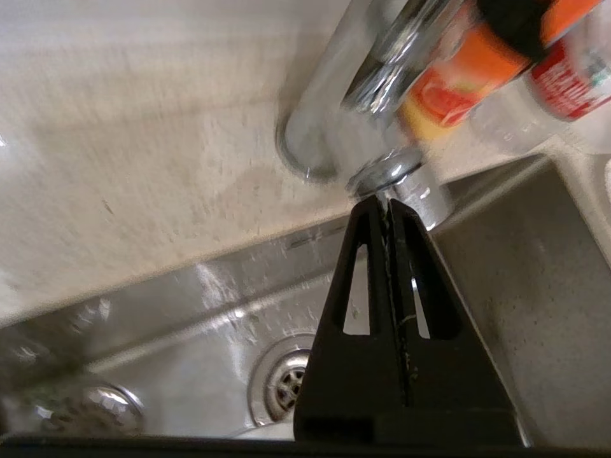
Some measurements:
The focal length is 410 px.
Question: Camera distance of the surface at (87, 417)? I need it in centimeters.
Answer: I'd say 36cm.

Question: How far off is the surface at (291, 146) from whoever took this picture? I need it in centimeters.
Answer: I'd say 26cm.

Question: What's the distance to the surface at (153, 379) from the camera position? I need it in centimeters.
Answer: It's roughly 39cm from the lens.

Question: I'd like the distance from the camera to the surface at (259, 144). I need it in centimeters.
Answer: Looks like 26cm.

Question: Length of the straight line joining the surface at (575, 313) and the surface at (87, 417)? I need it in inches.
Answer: It's about 18in.

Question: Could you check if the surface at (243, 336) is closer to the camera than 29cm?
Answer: no

